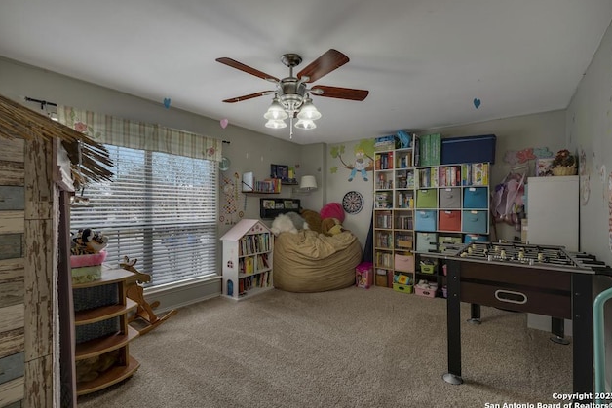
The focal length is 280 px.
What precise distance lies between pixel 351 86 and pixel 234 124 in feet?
6.29

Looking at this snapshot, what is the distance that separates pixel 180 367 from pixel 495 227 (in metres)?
3.84

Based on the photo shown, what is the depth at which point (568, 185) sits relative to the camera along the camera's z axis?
262 cm

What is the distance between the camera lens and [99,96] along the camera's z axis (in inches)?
105

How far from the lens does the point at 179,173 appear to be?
3.32m

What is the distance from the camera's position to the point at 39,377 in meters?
0.94

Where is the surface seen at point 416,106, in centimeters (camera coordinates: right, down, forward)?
(125, -110, 319)

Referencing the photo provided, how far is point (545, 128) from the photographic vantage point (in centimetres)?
341

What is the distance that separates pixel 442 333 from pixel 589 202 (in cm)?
159

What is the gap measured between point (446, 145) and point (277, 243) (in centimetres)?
270

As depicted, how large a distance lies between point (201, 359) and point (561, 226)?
337 centimetres

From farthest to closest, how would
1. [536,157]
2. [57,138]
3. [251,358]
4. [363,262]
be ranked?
[363,262] > [536,157] > [251,358] > [57,138]

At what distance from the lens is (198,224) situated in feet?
11.5

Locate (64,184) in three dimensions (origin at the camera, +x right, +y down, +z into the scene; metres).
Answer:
(-0.86, -0.07, 1.00)

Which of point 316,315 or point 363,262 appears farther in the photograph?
point 363,262

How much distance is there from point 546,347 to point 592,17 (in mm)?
2404

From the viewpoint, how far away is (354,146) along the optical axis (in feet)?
15.7

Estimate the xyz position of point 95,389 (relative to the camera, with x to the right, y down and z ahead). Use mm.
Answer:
(-1304, 1149, 1748)

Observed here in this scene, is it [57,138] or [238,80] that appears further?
[238,80]

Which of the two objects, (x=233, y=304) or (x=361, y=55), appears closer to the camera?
(x=361, y=55)

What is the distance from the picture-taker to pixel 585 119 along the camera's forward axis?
2405 mm

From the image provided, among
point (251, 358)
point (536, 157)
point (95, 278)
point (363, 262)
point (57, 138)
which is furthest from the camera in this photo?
point (363, 262)

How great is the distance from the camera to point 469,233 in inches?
143
